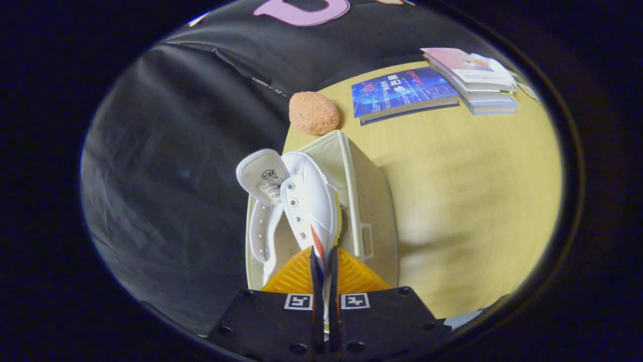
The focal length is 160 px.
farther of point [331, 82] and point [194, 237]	Point [331, 82]
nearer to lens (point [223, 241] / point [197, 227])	Point [197, 227]
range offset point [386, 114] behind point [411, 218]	3.6 inches
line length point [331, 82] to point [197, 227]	37.2 inches
